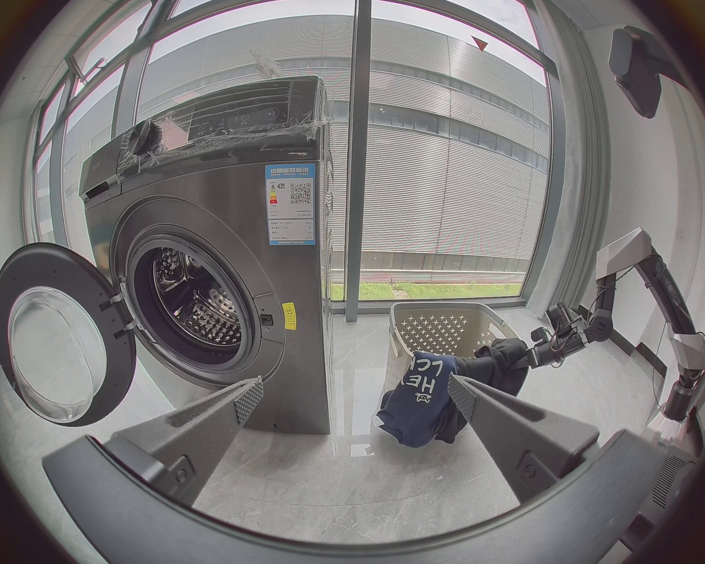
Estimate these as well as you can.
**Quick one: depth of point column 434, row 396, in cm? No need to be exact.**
about 39 centimetres

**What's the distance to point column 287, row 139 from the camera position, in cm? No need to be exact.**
about 20 centimetres

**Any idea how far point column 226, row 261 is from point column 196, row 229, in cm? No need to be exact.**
about 7 centimetres

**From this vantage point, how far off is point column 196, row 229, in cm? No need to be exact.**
about 25 centimetres

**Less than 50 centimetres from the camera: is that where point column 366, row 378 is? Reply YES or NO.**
NO

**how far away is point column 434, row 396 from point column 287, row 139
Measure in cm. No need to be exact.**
about 55 centimetres

